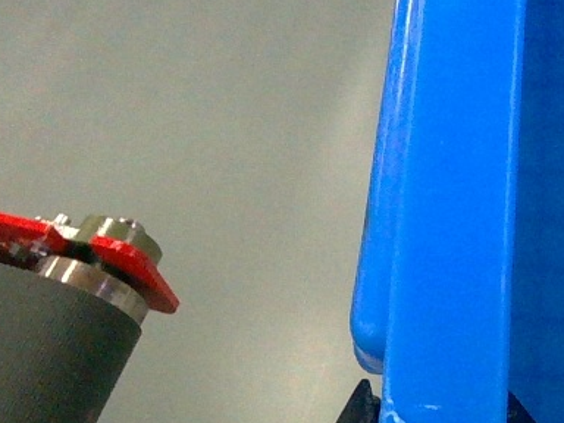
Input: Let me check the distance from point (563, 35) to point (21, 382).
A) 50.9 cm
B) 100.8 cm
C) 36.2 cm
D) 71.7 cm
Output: C)
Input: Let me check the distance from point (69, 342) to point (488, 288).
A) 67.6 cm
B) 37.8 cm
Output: B)
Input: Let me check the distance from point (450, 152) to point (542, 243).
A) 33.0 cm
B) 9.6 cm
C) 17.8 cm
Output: C)
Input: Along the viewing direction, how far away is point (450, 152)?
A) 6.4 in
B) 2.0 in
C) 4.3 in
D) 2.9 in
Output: D)
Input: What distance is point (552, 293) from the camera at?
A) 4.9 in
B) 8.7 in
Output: B)
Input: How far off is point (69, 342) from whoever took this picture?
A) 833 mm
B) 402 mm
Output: B)
